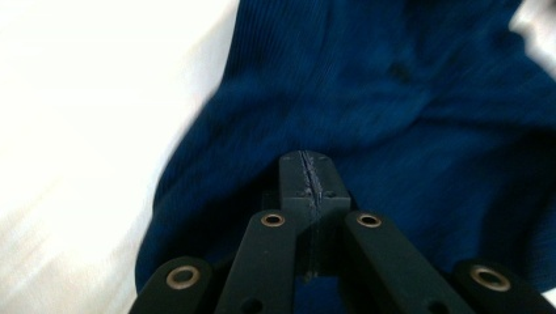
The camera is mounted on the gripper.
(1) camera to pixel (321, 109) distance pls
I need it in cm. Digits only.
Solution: 14.0
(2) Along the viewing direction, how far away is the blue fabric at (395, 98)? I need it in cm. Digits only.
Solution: 15.1
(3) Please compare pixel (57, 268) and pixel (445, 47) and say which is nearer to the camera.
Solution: pixel (57, 268)
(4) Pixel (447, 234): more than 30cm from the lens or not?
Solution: no
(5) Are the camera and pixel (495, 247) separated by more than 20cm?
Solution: no
